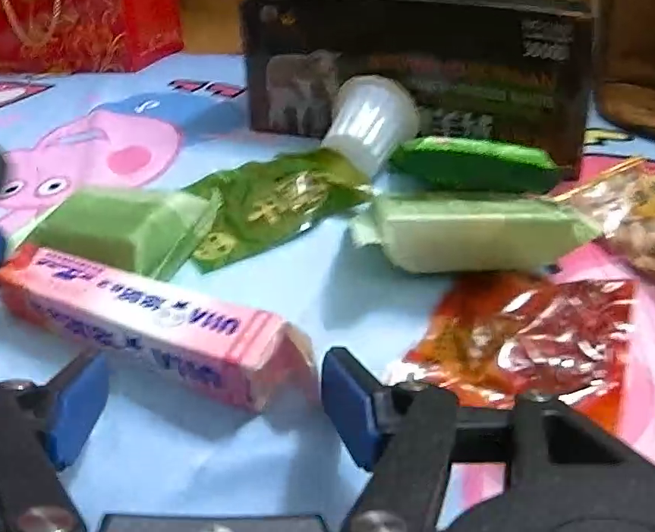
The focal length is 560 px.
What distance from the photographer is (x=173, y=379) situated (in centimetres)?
16.7

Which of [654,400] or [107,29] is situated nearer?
[654,400]

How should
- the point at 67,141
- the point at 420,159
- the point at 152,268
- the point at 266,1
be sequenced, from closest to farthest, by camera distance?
the point at 152,268
the point at 420,159
the point at 266,1
the point at 67,141

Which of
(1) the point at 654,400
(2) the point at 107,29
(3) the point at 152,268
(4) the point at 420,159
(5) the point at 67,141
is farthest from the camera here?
(2) the point at 107,29

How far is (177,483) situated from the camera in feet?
0.457

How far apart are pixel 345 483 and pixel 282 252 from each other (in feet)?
0.357

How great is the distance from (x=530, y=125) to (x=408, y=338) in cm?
14.9

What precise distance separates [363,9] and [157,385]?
8.36 inches

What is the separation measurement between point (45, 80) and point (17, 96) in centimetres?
4.7

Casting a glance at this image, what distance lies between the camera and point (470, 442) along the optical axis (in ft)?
0.309

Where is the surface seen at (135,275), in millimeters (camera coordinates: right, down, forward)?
(-62, 4, 178)

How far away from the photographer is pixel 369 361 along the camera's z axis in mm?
175

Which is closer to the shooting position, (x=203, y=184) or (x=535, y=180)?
(x=535, y=180)

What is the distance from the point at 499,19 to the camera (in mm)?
249

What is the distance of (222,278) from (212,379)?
63 millimetres

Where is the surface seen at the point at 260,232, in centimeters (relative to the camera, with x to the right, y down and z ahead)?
(-2.7, -1.4, 23.1)

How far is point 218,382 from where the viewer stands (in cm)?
15.6

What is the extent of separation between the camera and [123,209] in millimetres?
215

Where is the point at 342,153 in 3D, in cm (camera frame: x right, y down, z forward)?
(0.8, -5.2, 26.3)

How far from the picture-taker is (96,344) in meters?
0.177

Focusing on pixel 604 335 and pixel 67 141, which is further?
pixel 67 141

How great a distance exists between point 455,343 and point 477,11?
0.549 ft

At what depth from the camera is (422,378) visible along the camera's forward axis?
0.165 meters
